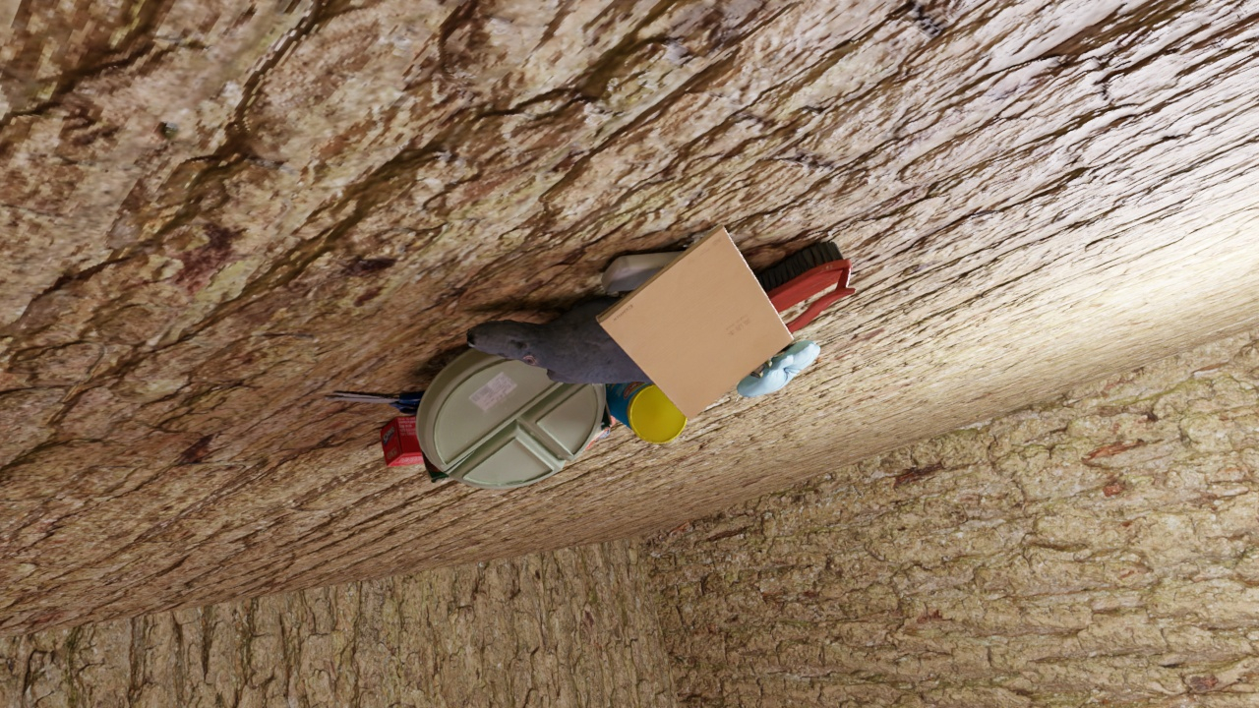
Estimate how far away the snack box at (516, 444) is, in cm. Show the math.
Edge pixels: (426, 467), (611, 419)
Actual span ≈ 24.9 cm
Apparent span = √((611 - 426)² + (467 - 419)²) = 191 px
Focal length ≈ 900 px
Depth = focal length · actual span / apparent span = 900 · 24.9 / 191 = 117.3 cm
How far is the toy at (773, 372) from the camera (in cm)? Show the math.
Edge pixels: (743, 397), (817, 344)
Actual span ≈ 13.9 cm
Apparent span = √((817 - 743)² + (397 - 344)²) = 91 px
Depth = focal length · actual span / apparent span = 900 · 13.9 / 91 = 137.5 cm
